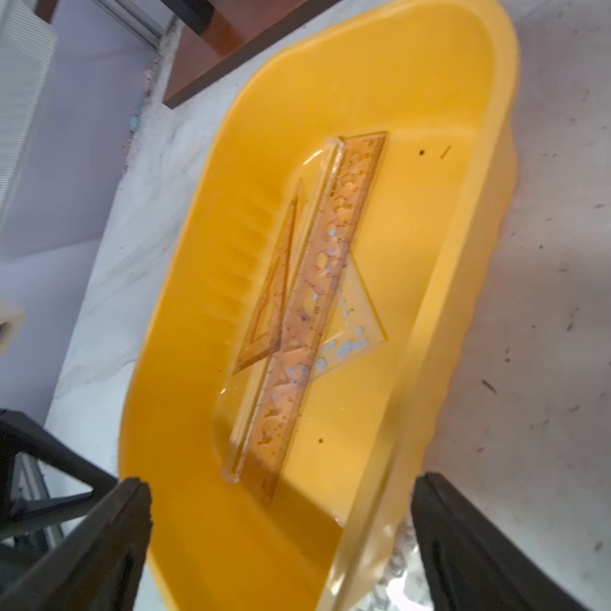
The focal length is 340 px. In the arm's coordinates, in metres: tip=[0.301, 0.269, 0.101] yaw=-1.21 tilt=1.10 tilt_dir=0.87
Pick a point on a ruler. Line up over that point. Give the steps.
Ruler: pixel (333, 227)
Spot straight below the gripper: (390, 487)
Error right in the picture ≈ -0.026 m
Error up in the picture ≈ 0.136 m
Picture right, in the arm's axes = (cos(yaw), sin(yaw)) = (cos(-1.21), sin(-1.21)) = (0.353, -0.936)
Picture up, in the arm's axes = (-sin(yaw), cos(yaw)) = (0.936, 0.353)
Move = error right × picture right + error up × picture up = -0.026 × (0.353, -0.936) + 0.136 × (0.936, 0.353) = (0.118, 0.072) m
Target = tip + move = (0.301, 0.269) + (0.118, 0.072) = (0.419, 0.341) m
Distance to move = √(0.118² + 0.072²) = 0.138 m
Lined up to begin with (within 0.02 m)? 0.138 ≥ 0.02, so no
